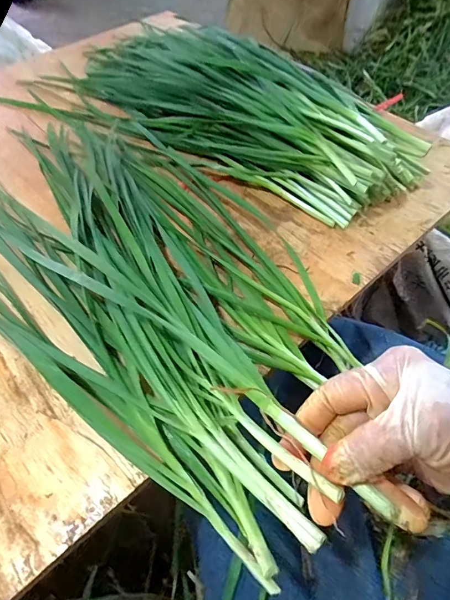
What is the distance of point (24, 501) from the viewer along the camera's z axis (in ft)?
0.80

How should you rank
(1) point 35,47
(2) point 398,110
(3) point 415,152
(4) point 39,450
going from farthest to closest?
(2) point 398,110 → (1) point 35,47 → (3) point 415,152 → (4) point 39,450

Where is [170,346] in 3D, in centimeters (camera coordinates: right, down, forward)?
(-3.7, 3.2, 26.8)

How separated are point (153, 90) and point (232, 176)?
0.16 metres

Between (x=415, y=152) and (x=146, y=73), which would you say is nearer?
(x=415, y=152)

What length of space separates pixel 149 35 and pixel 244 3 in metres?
1.15

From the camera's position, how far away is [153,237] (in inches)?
13.31

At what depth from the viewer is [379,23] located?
1.37 metres

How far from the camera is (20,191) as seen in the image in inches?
16.27

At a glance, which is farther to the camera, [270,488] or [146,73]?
[146,73]

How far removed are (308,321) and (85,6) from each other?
2139 mm

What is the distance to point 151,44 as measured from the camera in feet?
1.76

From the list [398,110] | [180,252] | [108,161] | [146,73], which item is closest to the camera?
[180,252]

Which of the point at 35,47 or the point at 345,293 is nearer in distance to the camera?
the point at 345,293

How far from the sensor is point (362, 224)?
1.261ft

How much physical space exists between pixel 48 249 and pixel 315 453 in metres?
0.28

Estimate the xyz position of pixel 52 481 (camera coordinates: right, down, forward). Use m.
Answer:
(-0.110, 0.116, 0.250)

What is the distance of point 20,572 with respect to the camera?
22.2 centimetres

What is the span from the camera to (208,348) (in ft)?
0.86

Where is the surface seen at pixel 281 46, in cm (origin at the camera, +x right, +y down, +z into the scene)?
(22.5, -101.0, 156.5)

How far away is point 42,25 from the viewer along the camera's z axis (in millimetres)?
1723

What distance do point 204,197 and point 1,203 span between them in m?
0.20

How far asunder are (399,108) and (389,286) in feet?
2.95
